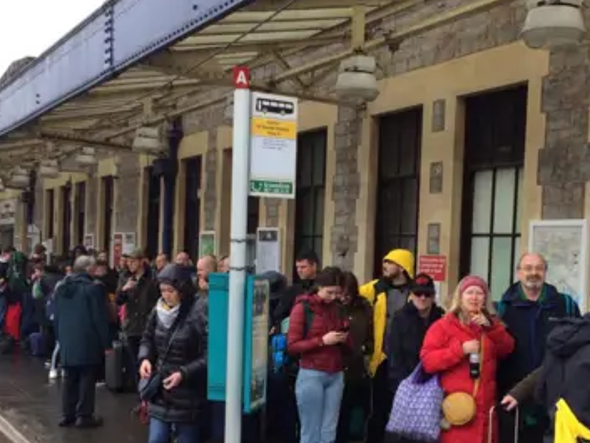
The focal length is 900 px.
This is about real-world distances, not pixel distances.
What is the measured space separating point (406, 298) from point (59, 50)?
690 cm

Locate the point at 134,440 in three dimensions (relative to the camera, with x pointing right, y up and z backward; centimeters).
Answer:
(-157, -214, -873)

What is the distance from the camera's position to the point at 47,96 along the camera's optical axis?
1234 cm

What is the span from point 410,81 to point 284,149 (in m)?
4.94

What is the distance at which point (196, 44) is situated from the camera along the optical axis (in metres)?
9.06

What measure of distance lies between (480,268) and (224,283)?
416cm

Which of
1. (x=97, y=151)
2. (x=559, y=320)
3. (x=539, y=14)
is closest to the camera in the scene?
(x=559, y=320)

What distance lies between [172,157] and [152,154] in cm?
49

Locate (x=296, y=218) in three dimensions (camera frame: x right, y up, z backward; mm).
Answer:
(28, 43, -12771)

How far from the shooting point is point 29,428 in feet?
30.3

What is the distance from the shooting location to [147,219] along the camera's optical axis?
1820cm

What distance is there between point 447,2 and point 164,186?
8303 mm

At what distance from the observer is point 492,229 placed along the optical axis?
29.7ft

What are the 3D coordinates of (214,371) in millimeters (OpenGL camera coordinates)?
(-497, -933, -5548)

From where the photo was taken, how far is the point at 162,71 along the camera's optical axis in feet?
31.8

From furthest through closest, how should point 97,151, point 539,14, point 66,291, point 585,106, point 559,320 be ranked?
1. point 97,151
2. point 66,291
3. point 585,106
4. point 539,14
5. point 559,320

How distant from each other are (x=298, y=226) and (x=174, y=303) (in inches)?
259

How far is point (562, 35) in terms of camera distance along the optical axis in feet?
19.8

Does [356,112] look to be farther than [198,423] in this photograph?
Yes

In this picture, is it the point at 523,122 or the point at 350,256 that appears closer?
the point at 523,122

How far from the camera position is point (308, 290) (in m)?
7.94

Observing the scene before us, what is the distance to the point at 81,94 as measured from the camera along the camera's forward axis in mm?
10918

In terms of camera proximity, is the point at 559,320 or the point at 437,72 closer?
the point at 559,320
